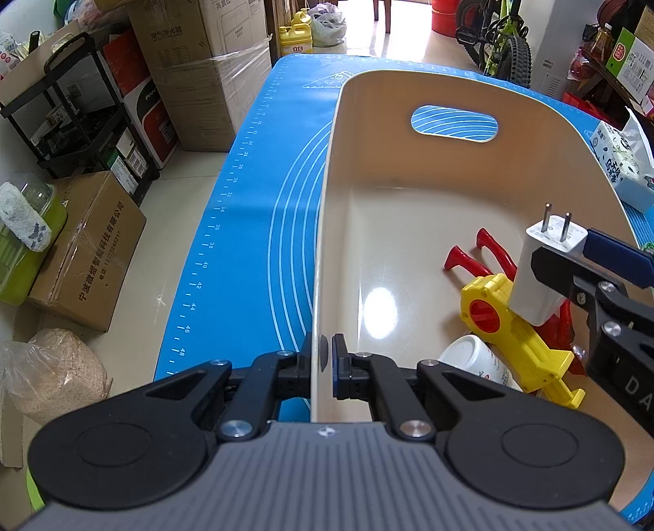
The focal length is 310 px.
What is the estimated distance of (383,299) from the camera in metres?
0.230

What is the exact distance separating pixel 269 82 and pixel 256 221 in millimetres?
262

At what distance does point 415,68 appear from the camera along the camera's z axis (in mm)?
403

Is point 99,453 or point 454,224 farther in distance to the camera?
point 454,224

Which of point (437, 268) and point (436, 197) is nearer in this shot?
point (437, 268)

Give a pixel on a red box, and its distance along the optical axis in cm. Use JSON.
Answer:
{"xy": [143, 98], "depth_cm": 72.9}

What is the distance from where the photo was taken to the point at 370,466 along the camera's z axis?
4.8cm

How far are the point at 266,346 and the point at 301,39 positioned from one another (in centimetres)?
137.3

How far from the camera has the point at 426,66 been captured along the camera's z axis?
0.408 m

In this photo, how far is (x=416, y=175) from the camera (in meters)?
0.269

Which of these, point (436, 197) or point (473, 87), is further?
point (436, 197)

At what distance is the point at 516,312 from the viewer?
0.502 feet

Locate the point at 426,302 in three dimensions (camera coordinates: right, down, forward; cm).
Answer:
(7.7, 2.6, 22.7)

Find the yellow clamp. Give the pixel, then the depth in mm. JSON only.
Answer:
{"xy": [519, 339], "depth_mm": 153}

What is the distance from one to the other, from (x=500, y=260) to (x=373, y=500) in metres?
0.231

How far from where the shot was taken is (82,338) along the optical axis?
0.665 m

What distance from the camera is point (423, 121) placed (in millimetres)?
335

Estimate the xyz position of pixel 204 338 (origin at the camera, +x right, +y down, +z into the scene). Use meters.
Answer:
(-0.096, 0.055, 0.223)

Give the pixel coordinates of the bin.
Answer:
(327,229)

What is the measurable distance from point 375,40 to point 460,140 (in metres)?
1.733
